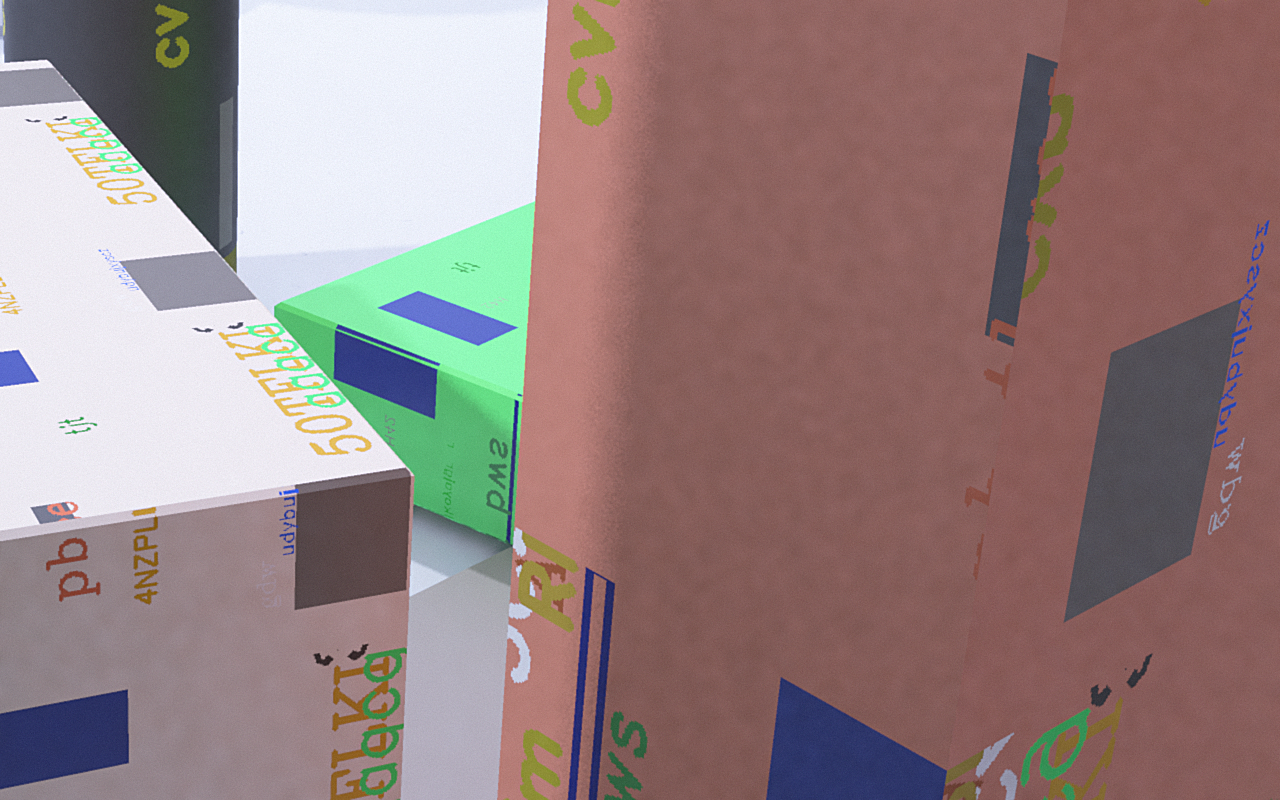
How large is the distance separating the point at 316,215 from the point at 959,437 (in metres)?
0.35

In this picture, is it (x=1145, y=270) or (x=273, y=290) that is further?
(x=273, y=290)

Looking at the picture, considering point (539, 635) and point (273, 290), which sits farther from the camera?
point (273, 290)

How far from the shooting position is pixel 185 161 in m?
0.45

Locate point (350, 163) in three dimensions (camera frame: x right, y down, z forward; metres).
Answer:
(-0.068, -0.055, 0.565)

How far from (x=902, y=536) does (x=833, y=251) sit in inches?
0.96

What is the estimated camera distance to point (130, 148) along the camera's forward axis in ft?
1.46

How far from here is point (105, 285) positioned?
30.7 cm

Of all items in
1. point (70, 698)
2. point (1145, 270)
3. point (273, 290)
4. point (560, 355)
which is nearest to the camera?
point (1145, 270)

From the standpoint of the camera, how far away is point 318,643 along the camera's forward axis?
0.892ft

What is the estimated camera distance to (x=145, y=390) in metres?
0.28

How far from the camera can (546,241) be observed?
224 mm

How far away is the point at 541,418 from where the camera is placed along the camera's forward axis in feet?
0.76

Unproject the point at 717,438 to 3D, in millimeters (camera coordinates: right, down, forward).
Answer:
(7, 3, 215)

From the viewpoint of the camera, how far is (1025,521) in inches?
7.86

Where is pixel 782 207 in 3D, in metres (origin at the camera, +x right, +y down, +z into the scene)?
(0.012, -0.016, 0.202)

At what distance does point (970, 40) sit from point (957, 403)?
29 mm

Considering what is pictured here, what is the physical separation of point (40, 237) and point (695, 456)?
13.6 centimetres

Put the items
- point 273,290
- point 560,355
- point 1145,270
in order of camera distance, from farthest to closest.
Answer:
point 273,290, point 560,355, point 1145,270

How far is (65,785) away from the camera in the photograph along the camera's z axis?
26.4cm

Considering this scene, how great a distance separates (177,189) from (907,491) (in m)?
0.28

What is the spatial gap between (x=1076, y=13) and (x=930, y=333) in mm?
29
